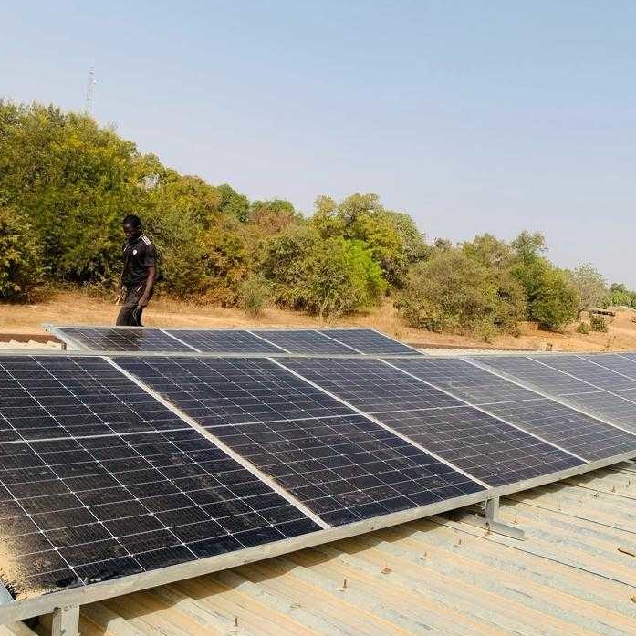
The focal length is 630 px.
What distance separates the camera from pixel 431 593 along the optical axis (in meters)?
4.82

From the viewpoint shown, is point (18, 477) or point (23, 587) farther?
point (18, 477)

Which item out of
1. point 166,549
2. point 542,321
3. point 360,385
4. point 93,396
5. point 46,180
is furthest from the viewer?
point 542,321

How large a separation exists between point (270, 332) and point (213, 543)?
10.1 meters

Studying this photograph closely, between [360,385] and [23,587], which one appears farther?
[360,385]

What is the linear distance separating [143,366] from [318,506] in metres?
2.93

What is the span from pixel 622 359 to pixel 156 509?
15219 mm

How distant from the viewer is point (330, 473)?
214 inches

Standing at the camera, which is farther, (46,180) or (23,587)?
(46,180)

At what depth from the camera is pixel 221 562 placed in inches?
153

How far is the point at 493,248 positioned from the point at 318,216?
1927cm

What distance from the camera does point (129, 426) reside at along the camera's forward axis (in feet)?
17.1

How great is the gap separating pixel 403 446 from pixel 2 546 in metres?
4.00

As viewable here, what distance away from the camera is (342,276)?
139 ft

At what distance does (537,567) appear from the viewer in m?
5.46

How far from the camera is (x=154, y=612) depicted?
160 inches

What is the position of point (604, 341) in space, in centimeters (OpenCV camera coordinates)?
(2439, 202, 5313)

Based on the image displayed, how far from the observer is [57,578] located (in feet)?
10.8

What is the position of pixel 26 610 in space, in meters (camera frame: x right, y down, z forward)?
(-1.40, 1.41, 3.05)

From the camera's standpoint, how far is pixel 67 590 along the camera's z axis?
324 cm

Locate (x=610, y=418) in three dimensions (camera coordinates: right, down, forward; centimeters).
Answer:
(466, 160, 992)

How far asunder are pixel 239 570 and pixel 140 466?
1104 mm

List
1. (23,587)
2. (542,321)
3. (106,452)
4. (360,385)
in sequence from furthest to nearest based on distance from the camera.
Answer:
(542,321), (360,385), (106,452), (23,587)
